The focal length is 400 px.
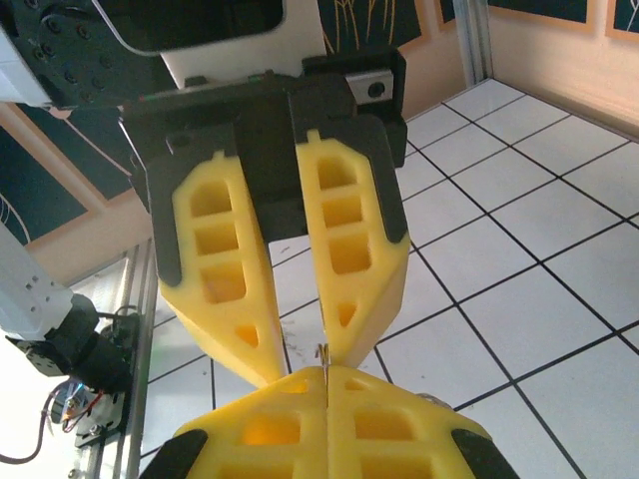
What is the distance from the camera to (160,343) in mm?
573

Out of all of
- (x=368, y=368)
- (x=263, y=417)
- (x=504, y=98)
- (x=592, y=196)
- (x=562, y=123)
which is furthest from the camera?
(x=504, y=98)

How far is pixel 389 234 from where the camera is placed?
4.10 inches

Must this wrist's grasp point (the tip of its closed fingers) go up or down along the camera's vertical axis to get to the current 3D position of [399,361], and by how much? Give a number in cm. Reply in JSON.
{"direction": "down", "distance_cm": 8.8}

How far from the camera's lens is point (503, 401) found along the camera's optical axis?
0.344 meters

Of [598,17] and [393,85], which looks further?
[598,17]

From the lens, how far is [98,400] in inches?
20.74

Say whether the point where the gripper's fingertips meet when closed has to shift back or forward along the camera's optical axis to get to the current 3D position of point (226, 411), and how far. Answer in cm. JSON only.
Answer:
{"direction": "back", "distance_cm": 2.3}

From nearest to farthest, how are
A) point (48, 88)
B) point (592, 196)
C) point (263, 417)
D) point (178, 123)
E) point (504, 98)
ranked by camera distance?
point (263, 417) < point (178, 123) < point (48, 88) < point (592, 196) < point (504, 98)

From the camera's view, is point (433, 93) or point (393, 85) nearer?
point (393, 85)

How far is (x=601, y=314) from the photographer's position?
36.1cm

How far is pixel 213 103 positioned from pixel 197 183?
29 mm

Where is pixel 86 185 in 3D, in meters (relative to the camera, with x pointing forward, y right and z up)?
(0.712, -0.424, 0.106)

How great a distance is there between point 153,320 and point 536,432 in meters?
0.531

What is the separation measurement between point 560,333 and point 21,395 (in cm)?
75.7

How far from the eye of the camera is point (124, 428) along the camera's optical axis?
19.12 inches

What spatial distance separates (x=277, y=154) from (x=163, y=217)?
4.7 cm

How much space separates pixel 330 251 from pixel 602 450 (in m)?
0.322

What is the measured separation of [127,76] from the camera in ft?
0.611

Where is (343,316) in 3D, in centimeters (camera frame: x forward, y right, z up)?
(9.9, 0.6, -1.8)

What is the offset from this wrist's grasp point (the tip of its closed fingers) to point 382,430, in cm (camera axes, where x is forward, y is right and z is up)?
(-2.1, 1.0, 0.0)

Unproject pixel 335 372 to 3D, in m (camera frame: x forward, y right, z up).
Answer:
(0.085, 0.004, -0.028)

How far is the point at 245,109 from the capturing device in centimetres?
12.5

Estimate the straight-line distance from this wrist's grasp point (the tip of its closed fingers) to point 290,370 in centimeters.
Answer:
37.8

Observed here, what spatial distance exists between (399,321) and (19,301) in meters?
0.414

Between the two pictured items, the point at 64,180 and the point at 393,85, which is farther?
the point at 64,180

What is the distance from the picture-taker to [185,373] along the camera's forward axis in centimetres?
51.4
